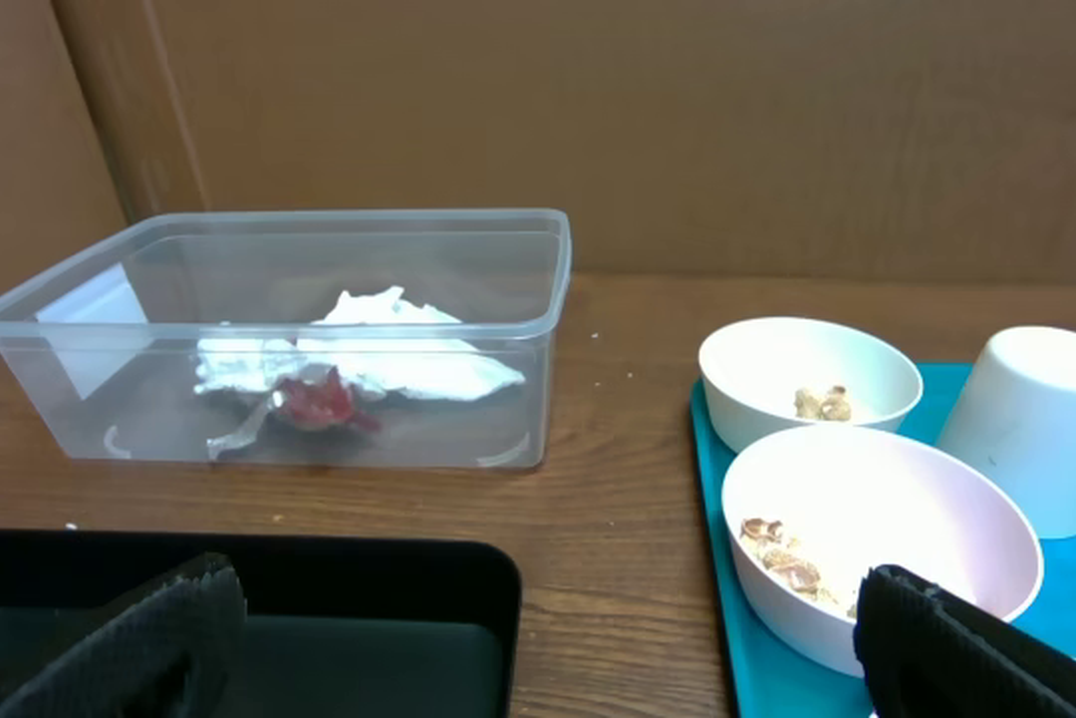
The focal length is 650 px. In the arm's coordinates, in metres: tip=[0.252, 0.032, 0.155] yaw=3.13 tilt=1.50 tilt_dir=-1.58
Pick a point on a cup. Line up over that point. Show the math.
Cup: at (1039, 411)
Going straight down, the gripper lands: below the image
Error right in the image ~ 0.224 m
Error up in the image ~ 0.178 m
Image right, in the arm's axes = (cos(yaw), sin(yaw)) = (cos(3.13), sin(3.13)) = (-1.000, 0.012)
Image up, in the arm's axes = (-sin(yaw), cos(yaw)) = (-0.012, -1.000)
Move = error right * image right + error up * image up = 0.224 * (-1.000, 0.012) + 0.178 * (-0.012, -1.000) = (-0.226, -0.175) m
Target = tip + move = (0.252, 0.032) + (-0.226, -0.175) = (0.026, -0.143) m
Distance to move = sqrt((-0.226)**2 + (-0.175)**2) = 0.286 m
Already lined up (within 0.02 m)? 0.286 >= 0.02, so no
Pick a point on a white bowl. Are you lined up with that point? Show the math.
White bowl: at (774, 356)
Going straight down, the gripper lands: below the image
Error right in the image ~ 0.144 m
Error up in the image ~ 0.304 m
Image right, in the arm's axes = (cos(yaw), sin(yaw)) = (cos(3.13), sin(3.13)) = (-1.000, 0.012)
Image up, in the arm's axes = (-sin(yaw), cos(yaw)) = (-0.012, -1.000)
Move = error right * image right + error up * image up = 0.144 * (-1.000, 0.012) + 0.304 * (-0.012, -1.000) = (-0.148, -0.302) m
Target = tip + move = (0.252, 0.032) + (-0.148, -0.302) = (0.104, -0.270) m
Distance to move = sqrt((-0.148)**2 + (-0.302)**2) = 0.336 m
Lined up (within 0.02 m)? 0.336 >= 0.02, so no
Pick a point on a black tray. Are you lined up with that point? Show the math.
Black tray: at (383, 617)
Going straight down, the gripper lands: below the image
Error right in the image ~ -0.075 m
Error up in the image ~ 0.123 m
Image right, in the arm's axes = (cos(yaw), sin(yaw)) = (cos(3.13), sin(3.13)) = (-1.000, 0.012)
Image up, in the arm's axes = (-sin(yaw), cos(yaw)) = (-0.012, -1.000)
Move = error right * image right + error up * image up = -0.075 * (-1.000, 0.012) + 0.123 * (-0.012, -1.000) = (0.074, -0.124) m
Target = tip + move = (0.252, 0.032) + (0.074, -0.124) = (0.326, -0.092) m
Distance to move = sqrt(0.074**2 + (-0.124)**2) = 0.144 m
Lined up (within 0.02 m)? 0.144 >= 0.02, so no
